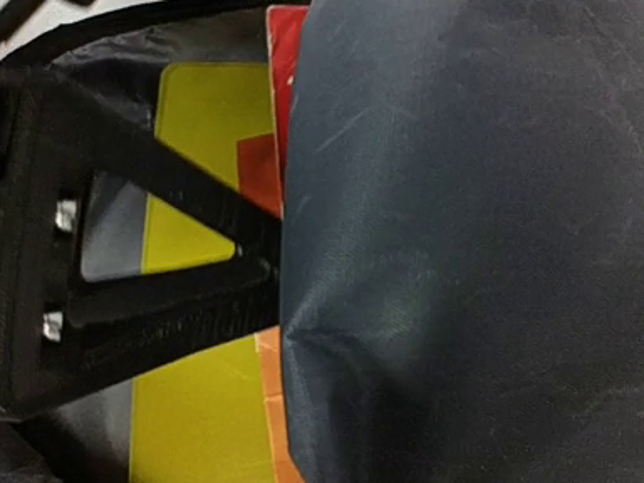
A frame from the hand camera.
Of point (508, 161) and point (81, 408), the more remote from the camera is point (81, 408).
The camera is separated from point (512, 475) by 12 cm.
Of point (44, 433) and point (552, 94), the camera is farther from point (44, 433).
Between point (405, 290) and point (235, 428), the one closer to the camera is point (405, 290).
